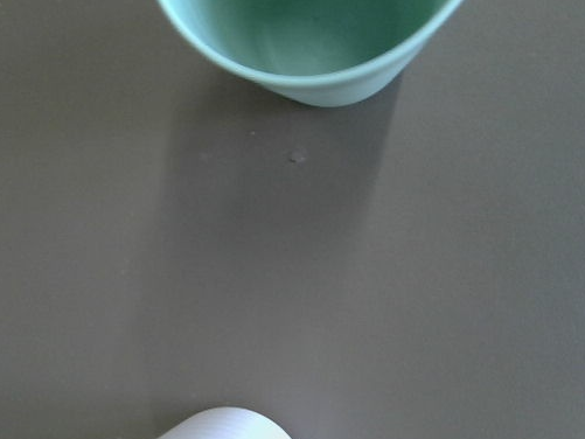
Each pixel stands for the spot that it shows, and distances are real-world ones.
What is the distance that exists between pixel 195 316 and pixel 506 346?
11.2 centimetres

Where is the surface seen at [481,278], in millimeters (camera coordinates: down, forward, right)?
(21, 190, 66)

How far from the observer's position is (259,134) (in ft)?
0.653

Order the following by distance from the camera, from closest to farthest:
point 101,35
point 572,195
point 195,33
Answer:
point 195,33 → point 572,195 → point 101,35

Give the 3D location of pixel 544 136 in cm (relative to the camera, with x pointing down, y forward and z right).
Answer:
(-2.8, 18.7, 8.5)

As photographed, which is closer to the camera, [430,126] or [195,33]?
[195,33]

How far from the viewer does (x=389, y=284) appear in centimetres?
19.4

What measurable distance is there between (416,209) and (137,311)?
4.39 inches

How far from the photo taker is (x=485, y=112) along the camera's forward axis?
0.189m

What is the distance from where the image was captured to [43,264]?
0.211 metres

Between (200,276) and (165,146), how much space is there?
0.166ft

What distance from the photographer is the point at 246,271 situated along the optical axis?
20.0 cm

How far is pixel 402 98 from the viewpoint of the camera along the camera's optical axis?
192 millimetres

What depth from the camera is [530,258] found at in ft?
0.615

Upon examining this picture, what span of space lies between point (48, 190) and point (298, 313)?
10.9cm

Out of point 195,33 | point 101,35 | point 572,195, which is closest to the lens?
point 195,33

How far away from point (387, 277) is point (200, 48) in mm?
111

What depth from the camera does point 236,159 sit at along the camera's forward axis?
7.88 inches

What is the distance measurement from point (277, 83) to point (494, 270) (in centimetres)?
11.5

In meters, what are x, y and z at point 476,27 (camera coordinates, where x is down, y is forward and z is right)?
(-0.065, 0.189, 0.063)

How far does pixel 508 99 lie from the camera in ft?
0.616

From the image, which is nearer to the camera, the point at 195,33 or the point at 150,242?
the point at 195,33
